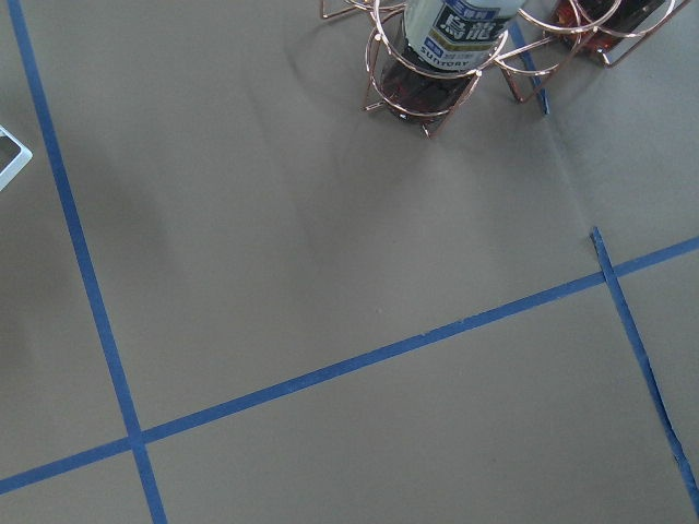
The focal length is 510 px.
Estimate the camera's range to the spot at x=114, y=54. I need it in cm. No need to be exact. 42 centimeters
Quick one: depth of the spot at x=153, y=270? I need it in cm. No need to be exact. 40 centimeters
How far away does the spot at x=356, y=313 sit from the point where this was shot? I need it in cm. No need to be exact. 41 centimeters
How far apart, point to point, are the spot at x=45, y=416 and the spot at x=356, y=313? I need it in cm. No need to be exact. 25 centimeters
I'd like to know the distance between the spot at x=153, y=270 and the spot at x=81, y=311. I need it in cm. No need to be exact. 6 centimeters
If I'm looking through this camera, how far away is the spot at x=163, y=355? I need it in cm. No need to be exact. 39 centimeters
